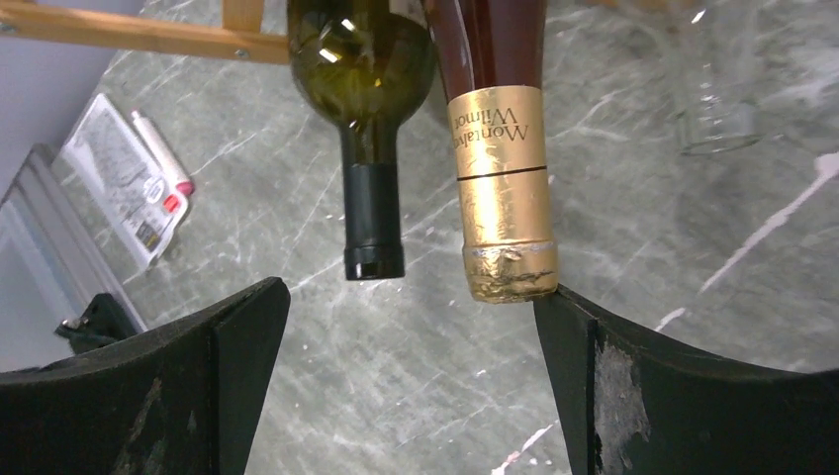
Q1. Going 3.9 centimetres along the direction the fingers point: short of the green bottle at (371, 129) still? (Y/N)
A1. Y

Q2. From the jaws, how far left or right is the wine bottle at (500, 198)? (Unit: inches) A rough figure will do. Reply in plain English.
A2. I need to move sideways to line up with the wine bottle at (500, 198), and the move is 1 inch right.

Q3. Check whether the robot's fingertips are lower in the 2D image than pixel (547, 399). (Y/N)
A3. N.

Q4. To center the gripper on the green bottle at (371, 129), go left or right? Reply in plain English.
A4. Horizontally, the green bottle at (371, 129) is offset from the gripper to the left.

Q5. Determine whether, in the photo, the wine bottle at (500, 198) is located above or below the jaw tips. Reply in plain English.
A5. In the photo, the wine bottle at (500, 198) is above the jaw tips.

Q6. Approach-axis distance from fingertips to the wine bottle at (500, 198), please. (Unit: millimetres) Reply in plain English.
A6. The axial distance from the jaws to the wine bottle at (500, 198) is 8 millimetres.

